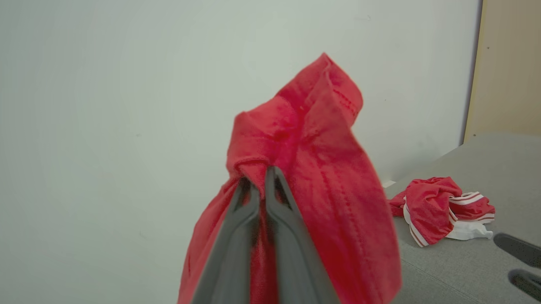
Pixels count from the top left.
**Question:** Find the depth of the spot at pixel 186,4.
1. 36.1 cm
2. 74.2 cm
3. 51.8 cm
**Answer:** 3. 51.8 cm

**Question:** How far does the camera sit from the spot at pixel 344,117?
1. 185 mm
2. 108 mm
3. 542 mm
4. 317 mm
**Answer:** 2. 108 mm

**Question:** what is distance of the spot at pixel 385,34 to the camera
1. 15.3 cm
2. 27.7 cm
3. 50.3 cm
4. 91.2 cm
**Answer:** 4. 91.2 cm

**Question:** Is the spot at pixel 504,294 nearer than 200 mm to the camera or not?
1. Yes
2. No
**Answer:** 2. No

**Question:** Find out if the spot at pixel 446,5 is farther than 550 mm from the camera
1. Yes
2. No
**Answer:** 1. Yes

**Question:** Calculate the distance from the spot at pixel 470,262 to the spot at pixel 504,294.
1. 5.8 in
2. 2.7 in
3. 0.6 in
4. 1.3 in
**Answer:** 2. 2.7 in

